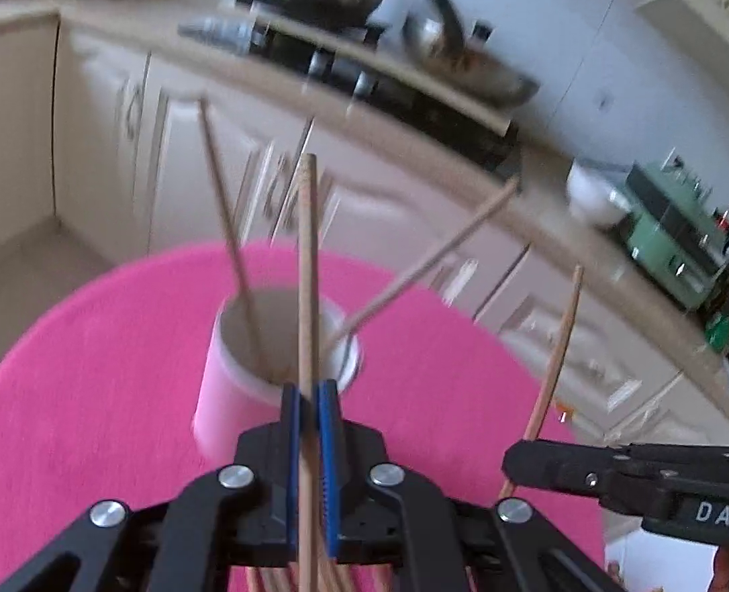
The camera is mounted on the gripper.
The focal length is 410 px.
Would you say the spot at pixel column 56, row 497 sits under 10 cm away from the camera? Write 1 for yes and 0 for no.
0
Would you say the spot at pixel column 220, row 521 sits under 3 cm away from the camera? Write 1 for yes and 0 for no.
0
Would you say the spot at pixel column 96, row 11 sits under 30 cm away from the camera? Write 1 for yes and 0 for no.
0
